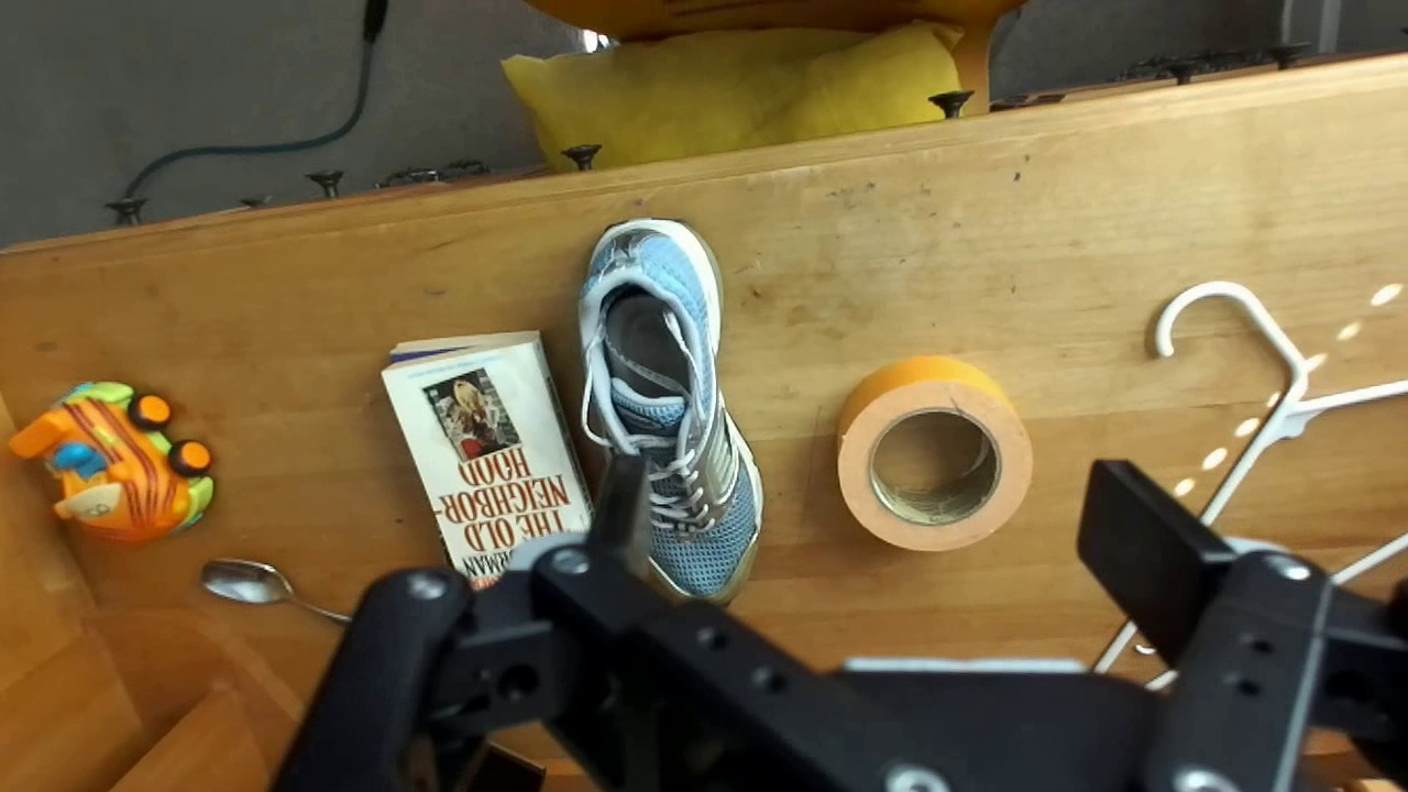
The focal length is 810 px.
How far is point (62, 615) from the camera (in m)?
0.65
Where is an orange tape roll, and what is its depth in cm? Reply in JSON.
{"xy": [941, 518], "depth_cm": 51.8}
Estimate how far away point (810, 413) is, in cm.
54.9
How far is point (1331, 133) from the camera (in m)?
0.45
